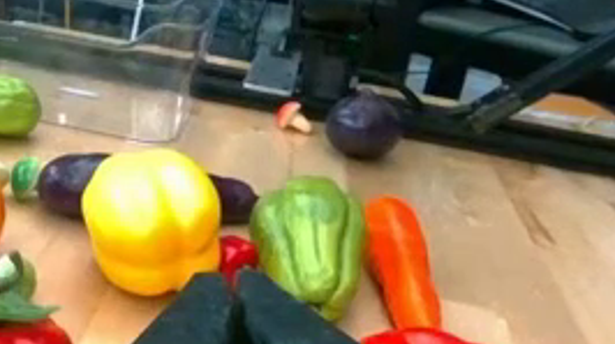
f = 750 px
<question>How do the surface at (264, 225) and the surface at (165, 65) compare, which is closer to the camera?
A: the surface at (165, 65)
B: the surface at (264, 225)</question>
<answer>B</answer>
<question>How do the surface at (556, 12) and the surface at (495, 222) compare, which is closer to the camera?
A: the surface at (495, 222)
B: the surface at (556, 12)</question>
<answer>A</answer>
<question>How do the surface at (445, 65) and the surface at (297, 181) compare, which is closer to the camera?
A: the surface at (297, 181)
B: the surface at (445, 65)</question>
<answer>A</answer>
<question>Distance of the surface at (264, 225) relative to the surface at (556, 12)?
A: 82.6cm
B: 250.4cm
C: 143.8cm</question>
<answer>A</answer>
